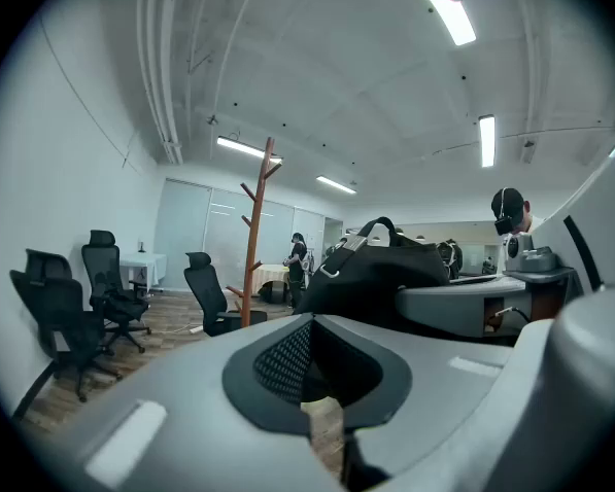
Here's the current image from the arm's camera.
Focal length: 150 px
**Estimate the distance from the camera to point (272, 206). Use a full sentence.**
From where the picture was taken, point (272, 206) is about 3.90 metres away.

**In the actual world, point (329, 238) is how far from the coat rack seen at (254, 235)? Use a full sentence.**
Between point (329, 238) and the coat rack seen at (254, 235), the distance is 4.59 metres.

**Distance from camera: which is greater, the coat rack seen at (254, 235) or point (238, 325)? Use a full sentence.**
Between the coat rack seen at (254, 235) and point (238, 325), the object deeper in the scene is point (238, 325).

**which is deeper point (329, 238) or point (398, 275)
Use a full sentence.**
In terms of distance to the camera, between point (329, 238) and point (398, 275) the larger belongs to point (329, 238).

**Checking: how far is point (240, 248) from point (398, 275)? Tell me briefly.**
The distance of point (240, 248) from point (398, 275) is about 3.75 metres.

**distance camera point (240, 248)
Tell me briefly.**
Point (240, 248) is at a depth of 3.49 metres.

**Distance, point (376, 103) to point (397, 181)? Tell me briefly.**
Point (376, 103) and point (397, 181) sit about 2.82 metres from each other.

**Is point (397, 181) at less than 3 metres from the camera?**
no

